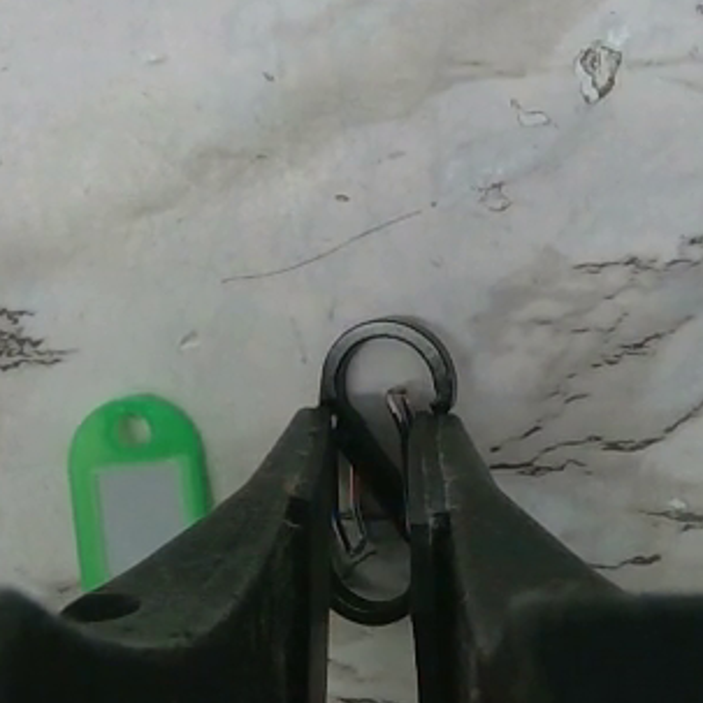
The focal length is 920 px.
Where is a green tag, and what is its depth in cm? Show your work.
Location: (140, 474)
Opposite edges: (73, 497), (207, 481)
Size in pixels = sqrt((207 - 73)**2 + (497 - 481)**2) = 135 px
True size ~ 2.3 cm
Distance = focal length * true size / size in pixels = 920 * 2.3 / 135 = 15.7 cm
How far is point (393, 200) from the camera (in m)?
0.148
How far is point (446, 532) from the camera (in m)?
0.093
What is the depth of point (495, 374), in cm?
15.0
